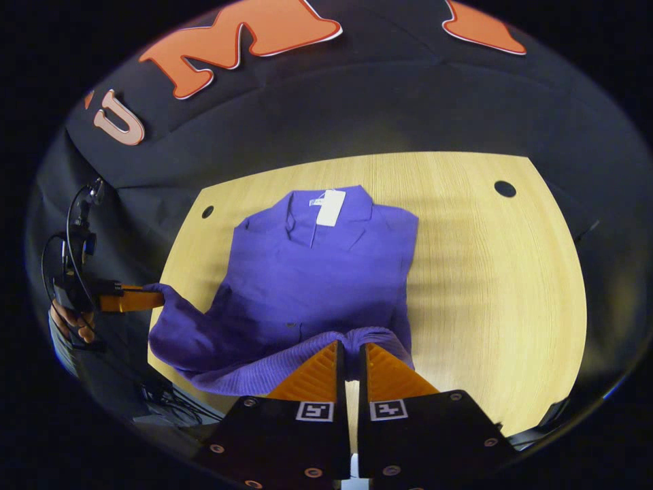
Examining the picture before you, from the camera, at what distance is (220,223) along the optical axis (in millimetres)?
588

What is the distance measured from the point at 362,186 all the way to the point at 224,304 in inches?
16.53

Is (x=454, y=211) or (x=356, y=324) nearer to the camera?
(x=356, y=324)

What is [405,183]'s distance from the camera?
0.452m

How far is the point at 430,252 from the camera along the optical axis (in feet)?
1.167

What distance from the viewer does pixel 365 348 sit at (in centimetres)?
12.1

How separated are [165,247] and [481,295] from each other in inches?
47.56

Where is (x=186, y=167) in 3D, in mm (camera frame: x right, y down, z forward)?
(-463, -286, 562)

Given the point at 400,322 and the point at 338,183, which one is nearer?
the point at 400,322

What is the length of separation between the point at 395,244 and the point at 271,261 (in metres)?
0.246

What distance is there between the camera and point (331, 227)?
1.443 ft

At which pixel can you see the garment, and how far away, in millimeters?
(322, 273), 388 millimeters

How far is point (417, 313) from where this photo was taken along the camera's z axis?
311 millimetres

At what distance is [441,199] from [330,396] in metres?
0.445

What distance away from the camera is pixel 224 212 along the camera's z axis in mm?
609

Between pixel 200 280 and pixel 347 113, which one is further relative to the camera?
pixel 200 280

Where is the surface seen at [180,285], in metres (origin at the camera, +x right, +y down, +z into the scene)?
(-0.429, 0.128, 0.523)

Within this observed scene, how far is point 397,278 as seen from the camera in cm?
34.0
